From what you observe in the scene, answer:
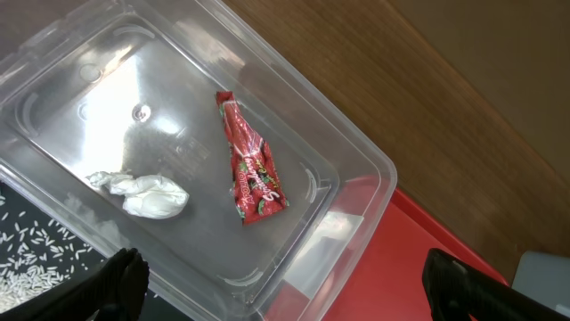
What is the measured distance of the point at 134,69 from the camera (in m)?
0.29

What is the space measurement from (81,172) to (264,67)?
190 mm

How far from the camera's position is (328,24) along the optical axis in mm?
382

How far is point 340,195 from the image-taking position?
0.31 meters

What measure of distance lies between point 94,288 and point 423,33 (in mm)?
498

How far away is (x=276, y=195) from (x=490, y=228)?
12.99 inches

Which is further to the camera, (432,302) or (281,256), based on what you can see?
(281,256)

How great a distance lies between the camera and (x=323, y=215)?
31.4cm

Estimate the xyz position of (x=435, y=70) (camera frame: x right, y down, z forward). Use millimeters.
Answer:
(223, -136, 431)

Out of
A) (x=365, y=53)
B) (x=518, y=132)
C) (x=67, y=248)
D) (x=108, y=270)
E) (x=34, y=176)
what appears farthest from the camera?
(x=518, y=132)

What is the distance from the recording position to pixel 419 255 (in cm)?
36.0

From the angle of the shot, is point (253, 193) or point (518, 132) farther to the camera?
point (518, 132)

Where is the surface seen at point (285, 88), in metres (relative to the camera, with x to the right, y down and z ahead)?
(-0.001, -0.065, 0.258)

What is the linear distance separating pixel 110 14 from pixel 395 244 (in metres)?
0.40

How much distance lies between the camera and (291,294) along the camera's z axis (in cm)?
25.4

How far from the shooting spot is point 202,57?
307 mm

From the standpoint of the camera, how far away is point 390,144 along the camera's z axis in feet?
1.25

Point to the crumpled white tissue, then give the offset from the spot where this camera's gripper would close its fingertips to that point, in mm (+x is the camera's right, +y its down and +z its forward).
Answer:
[146,193], offset (-119, -6, 153)
